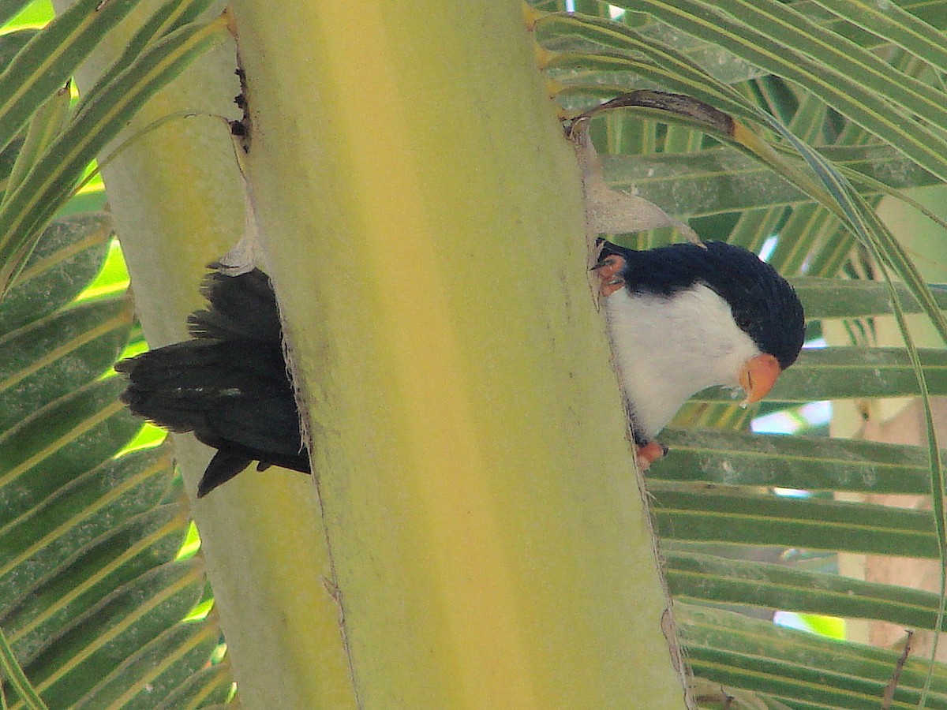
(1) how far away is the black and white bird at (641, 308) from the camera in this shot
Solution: approximately 41.9 centimeters
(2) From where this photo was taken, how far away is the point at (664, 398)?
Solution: approximately 39.8 centimeters
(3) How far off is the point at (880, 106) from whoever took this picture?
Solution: approximately 24.5 centimeters
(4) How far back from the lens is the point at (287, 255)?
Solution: approximately 25.9 centimeters
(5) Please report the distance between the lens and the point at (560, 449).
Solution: approximately 25.6 centimeters
